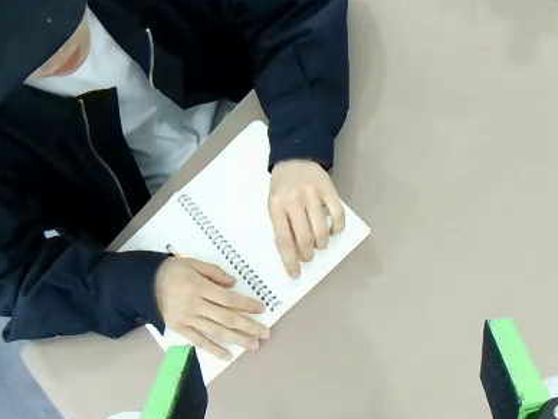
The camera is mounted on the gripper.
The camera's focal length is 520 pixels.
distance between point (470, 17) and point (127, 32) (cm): 45.2
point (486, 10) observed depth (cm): 63.2
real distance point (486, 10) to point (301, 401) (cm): 55.2
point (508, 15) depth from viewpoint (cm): 62.2
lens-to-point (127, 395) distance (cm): 60.9
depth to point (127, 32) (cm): 61.3
